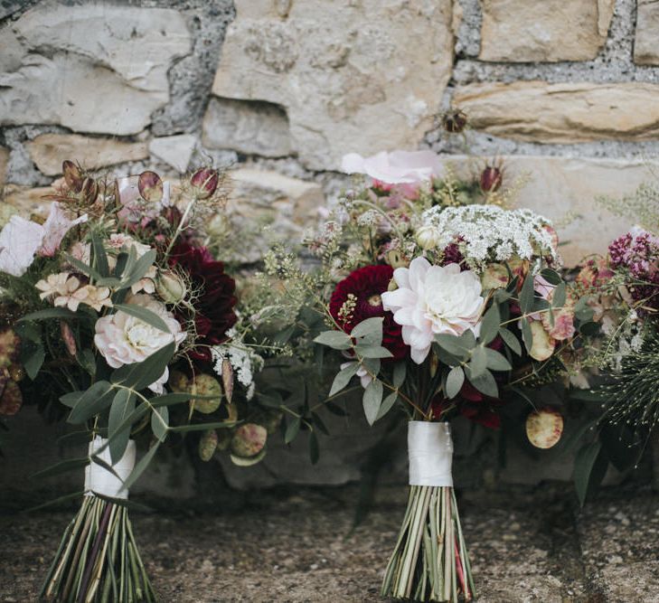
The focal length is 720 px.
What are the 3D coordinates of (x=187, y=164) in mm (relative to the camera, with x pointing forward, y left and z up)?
(1535, 303, 293)

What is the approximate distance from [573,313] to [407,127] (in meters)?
0.58

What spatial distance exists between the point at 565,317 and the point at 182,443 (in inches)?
29.0

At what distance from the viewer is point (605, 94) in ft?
4.74

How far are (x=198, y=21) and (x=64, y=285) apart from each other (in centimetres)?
74

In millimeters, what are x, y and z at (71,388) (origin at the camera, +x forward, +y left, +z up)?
(1223, 438, -148)

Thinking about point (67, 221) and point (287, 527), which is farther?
point (287, 527)

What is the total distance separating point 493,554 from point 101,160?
3.59 ft

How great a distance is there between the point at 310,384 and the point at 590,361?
51 centimetres

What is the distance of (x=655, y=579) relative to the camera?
1.13 m

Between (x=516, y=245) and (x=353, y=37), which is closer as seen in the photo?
(x=516, y=245)

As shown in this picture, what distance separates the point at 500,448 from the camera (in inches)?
55.7

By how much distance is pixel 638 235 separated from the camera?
4.04ft

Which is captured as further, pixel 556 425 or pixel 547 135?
pixel 547 135

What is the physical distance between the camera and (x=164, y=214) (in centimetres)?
128

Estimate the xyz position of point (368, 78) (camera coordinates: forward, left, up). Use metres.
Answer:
(1.49, -0.08, 0.46)

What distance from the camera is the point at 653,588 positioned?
1.11 m

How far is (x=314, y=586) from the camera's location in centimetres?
122

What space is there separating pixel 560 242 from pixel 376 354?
567 mm

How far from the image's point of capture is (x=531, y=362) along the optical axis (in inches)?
45.6

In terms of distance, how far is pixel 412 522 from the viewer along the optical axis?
1140mm
